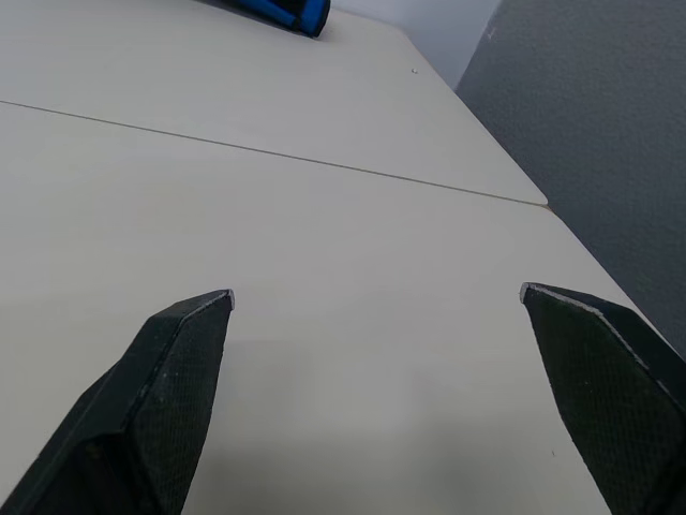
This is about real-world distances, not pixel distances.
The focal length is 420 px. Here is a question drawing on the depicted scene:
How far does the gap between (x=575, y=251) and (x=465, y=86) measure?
0.427 meters

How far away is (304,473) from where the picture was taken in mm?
100

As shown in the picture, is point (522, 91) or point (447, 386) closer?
point (447, 386)

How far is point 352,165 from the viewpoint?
232 mm

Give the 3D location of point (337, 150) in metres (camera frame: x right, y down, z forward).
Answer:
(-0.004, -0.061, 0.238)

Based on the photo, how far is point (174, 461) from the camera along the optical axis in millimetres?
68

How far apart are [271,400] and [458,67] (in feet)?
2.033

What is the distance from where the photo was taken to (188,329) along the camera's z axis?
7.7cm

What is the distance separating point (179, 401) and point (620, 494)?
7.4 cm

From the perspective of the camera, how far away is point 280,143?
0.224 meters

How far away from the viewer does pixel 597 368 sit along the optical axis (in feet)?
0.241

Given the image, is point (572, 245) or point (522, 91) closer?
point (572, 245)

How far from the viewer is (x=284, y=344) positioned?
0.122m

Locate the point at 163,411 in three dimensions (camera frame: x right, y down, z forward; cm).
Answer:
(-2.8, 2.4, 6.5)

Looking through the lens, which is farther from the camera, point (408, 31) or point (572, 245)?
point (408, 31)

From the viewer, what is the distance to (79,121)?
0.182m

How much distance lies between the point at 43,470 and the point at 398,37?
542 millimetres

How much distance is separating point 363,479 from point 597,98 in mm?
433

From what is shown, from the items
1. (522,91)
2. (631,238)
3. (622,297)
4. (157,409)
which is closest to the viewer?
(157,409)

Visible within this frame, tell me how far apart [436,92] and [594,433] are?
0.368 metres

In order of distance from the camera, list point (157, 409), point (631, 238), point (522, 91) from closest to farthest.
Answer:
point (157, 409)
point (631, 238)
point (522, 91)

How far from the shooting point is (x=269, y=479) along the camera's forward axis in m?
0.093

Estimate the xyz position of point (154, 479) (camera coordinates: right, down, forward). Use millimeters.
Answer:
(-28, 33, 62)
